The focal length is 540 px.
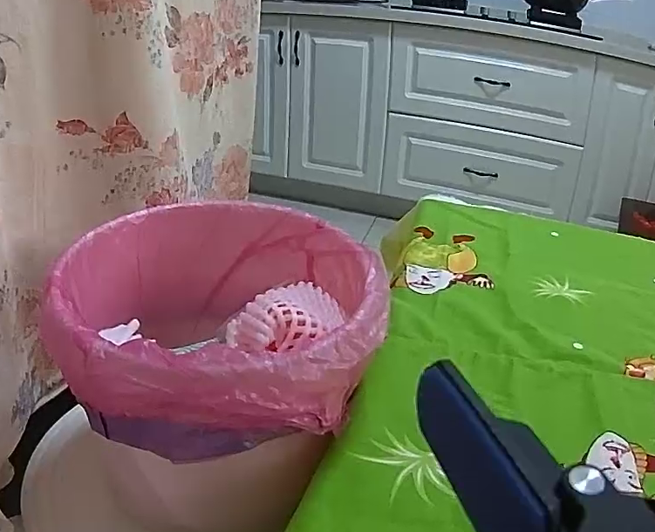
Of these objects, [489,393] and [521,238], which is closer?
[489,393]

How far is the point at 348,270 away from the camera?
425 mm

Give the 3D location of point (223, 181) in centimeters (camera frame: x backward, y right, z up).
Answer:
(-77.6, -15.2, 12.4)

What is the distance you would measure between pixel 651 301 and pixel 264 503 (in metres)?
0.450

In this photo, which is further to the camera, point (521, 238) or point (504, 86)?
point (504, 86)

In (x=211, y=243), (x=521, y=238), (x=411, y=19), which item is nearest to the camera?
(x=211, y=243)

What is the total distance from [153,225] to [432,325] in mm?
262

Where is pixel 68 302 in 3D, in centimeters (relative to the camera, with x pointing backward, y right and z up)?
(-32.9, -17.1, -2.7)

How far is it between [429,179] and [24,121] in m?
1.701

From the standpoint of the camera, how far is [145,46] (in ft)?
1.547

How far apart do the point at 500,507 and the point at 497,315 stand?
0.425 metres

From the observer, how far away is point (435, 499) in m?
0.315

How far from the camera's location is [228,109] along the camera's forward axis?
29.25 inches

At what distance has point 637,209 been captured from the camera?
1699 mm

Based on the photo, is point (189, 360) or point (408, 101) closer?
point (189, 360)

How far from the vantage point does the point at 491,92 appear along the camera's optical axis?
5.760 feet

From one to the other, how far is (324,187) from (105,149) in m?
1.664

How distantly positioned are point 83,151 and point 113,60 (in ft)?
0.316

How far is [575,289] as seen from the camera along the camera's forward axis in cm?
53.6

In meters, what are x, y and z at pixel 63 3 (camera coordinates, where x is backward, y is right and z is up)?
(-0.405, -0.232, 0.240)

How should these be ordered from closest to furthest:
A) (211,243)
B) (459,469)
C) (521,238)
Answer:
(459,469) < (211,243) < (521,238)

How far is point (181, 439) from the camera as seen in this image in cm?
29.5

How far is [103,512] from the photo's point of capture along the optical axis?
412 millimetres
